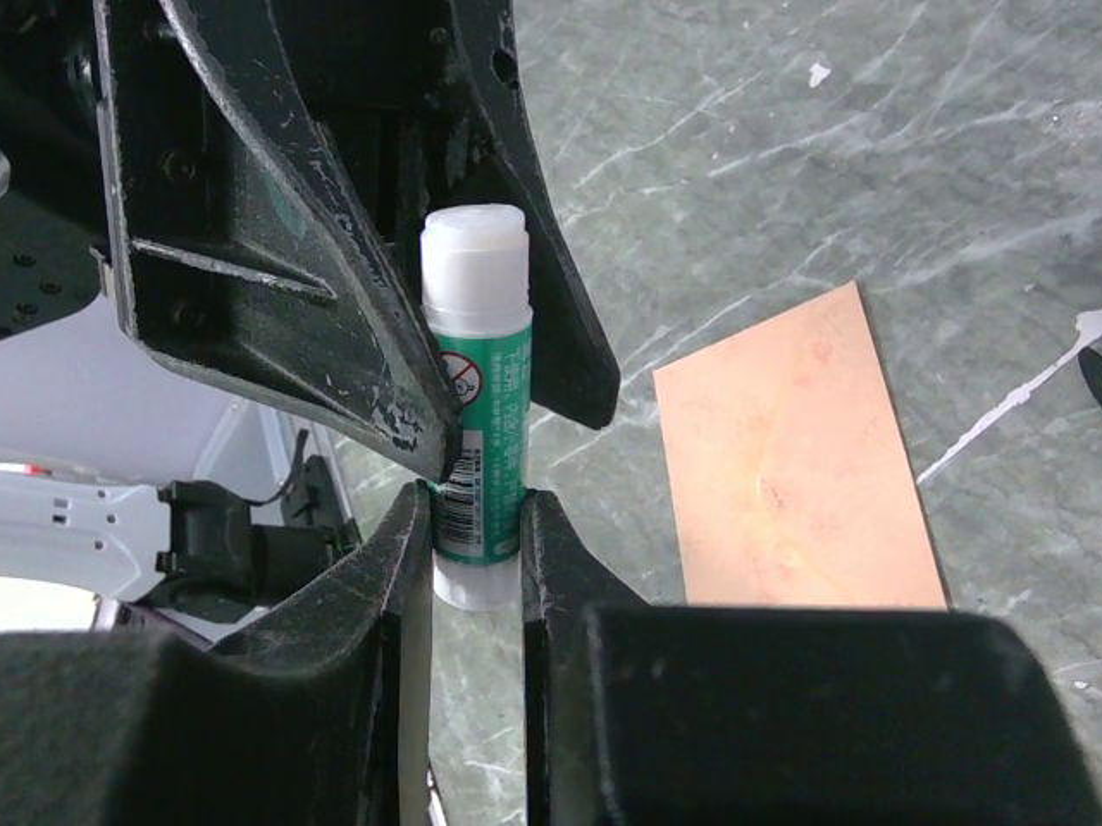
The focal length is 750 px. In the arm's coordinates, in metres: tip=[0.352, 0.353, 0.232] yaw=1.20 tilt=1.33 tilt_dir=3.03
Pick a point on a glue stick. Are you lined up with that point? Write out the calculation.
Glue stick: pixel (476, 394)
Where the gripper would land, going straight down: (911, 588)
Gap right in the image: about 0.021 m (as if seen from straight overhead; perspective puts the point's pixel left of the landing spot)
Gap up in the image: about 0.011 m
Image right, in the arm's axes = (cos(yaw), sin(yaw)) = (cos(1.20), sin(1.20)) = (0.362, 0.932)
Image up, in the arm's axes = (-sin(yaw), cos(yaw)) = (-0.932, 0.362)
Move = gap right * image right + gap up * image up = 0.021 * (0.362, 0.932) + 0.011 * (-0.932, 0.362) = (-0.003, 0.024) m
Goal = tip + move = (0.352, 0.353) + (-0.003, 0.024) = (0.349, 0.377) m
Distance to move = sqrt((-0.003)^2 + 0.024^2) = 0.024 m
Lined up (within 0.02 m)? 0.024 >= 0.02, so no
